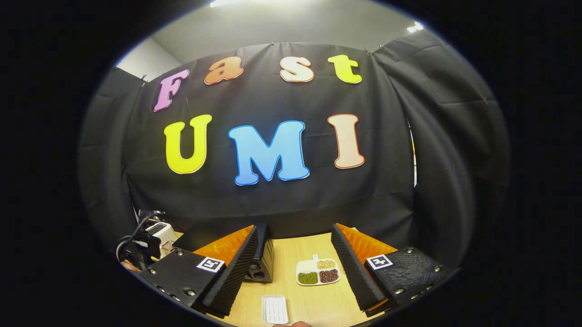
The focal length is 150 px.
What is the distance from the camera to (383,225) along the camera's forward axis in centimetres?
63.8

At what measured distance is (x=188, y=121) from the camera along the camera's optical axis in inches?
22.23

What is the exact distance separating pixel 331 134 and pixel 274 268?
2.300 ft

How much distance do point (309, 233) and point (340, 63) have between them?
3.630 ft

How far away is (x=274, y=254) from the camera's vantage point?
53.2 centimetres

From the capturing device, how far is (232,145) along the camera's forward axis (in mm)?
598

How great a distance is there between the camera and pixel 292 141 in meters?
0.623

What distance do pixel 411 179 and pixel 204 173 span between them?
1113 mm

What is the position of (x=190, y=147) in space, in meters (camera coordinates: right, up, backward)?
(-0.488, 0.103, -0.573)

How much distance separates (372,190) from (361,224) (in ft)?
0.699

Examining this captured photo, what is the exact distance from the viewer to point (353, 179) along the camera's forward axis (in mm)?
652

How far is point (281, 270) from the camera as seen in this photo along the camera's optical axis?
0.425 m

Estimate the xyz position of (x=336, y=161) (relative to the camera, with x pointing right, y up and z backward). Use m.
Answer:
(0.205, 0.027, -0.642)

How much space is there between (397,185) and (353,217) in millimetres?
318

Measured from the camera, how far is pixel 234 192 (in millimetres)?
608

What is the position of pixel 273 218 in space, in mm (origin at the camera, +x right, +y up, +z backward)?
(-87, -271, -630)

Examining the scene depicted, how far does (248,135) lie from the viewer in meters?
0.603

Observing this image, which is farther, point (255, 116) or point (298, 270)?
point (255, 116)

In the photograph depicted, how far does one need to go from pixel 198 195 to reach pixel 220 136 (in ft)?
1.128

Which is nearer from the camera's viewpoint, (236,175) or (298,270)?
(298,270)
